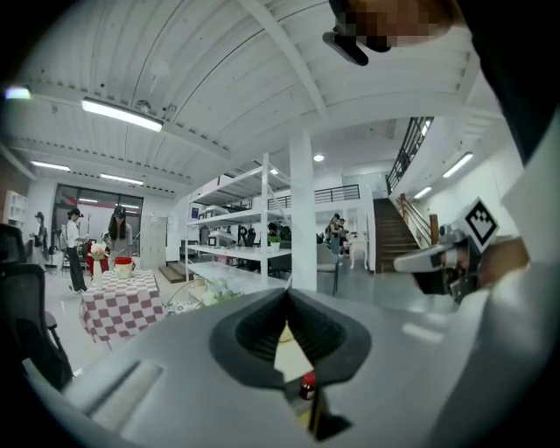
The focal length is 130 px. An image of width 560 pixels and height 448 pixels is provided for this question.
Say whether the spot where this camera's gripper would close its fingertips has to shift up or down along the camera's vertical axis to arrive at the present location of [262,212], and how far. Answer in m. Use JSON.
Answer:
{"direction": "up", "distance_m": 0.156}

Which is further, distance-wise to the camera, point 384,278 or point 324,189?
point 324,189

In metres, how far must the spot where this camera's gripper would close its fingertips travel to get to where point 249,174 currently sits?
1.379

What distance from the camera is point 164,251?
12.115ft

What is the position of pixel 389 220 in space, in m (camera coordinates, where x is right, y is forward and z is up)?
(3.885, 4.044, 0.130)

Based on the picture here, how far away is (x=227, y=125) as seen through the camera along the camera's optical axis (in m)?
1.727

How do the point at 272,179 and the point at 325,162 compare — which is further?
the point at 325,162

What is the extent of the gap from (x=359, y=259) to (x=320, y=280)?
95.39 inches

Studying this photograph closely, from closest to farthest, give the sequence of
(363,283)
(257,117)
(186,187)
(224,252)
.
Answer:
(224,252) → (257,117) → (363,283) → (186,187)

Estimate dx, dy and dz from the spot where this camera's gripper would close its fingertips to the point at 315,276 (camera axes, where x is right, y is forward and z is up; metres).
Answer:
(0.379, 1.382, -0.575)

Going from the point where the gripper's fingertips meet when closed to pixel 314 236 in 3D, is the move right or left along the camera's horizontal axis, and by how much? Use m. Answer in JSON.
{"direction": "right", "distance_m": 0.366}

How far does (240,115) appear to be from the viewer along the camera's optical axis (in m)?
1.553

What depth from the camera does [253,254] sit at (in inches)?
47.05

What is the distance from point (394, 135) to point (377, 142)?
977 mm

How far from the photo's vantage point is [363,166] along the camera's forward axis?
6.771 meters

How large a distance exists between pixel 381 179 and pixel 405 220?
3902 millimetres

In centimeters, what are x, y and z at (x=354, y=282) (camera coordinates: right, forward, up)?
(136.0, 220.6, -111.4)

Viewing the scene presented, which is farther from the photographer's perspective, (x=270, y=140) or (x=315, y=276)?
(x=270, y=140)

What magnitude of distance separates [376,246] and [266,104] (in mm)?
3355

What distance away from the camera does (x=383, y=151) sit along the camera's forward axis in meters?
5.319

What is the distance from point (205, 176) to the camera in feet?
10.012

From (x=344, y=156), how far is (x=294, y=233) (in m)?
6.884

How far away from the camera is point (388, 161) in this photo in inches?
229.90

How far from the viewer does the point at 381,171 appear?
6.404 metres

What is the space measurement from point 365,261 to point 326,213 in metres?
4.426

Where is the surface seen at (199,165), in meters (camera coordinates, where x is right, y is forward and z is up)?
(-2.055, 2.798, 1.433)

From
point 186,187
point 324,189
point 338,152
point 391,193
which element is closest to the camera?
point 186,187
